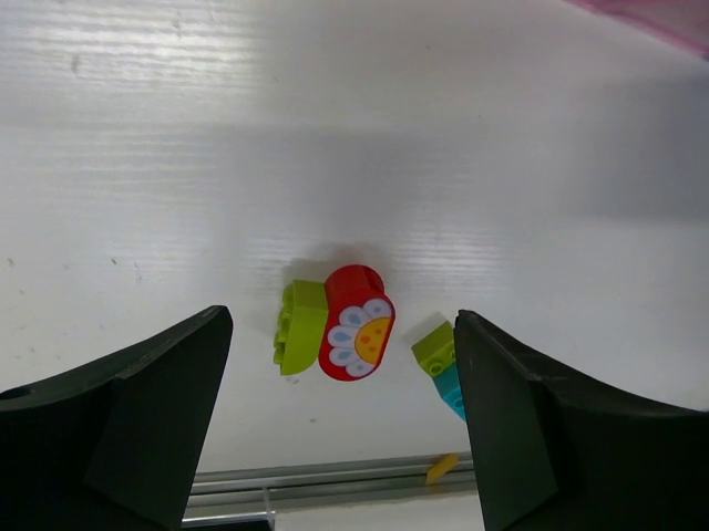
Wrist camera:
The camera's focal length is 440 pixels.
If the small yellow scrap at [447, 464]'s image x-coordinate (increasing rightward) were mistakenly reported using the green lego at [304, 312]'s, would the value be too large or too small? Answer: Too small.
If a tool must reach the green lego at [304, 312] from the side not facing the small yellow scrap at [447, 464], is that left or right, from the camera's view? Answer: Left.
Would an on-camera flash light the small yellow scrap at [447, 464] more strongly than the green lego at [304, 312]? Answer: No.
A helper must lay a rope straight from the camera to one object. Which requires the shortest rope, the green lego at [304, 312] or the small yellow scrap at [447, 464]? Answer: The green lego.
